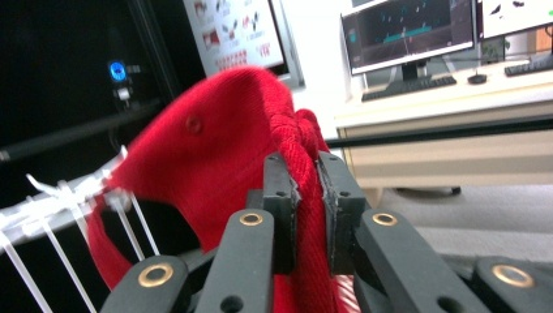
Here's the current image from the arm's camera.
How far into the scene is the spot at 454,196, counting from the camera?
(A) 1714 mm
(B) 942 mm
(A)
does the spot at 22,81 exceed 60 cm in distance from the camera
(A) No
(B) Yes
(B)
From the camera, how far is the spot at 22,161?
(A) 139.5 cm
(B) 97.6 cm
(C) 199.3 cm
(B)
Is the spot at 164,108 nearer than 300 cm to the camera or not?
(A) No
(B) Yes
(B)
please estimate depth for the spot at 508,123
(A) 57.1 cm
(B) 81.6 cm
(B)
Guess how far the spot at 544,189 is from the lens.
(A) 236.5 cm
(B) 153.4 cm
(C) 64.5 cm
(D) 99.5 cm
(B)
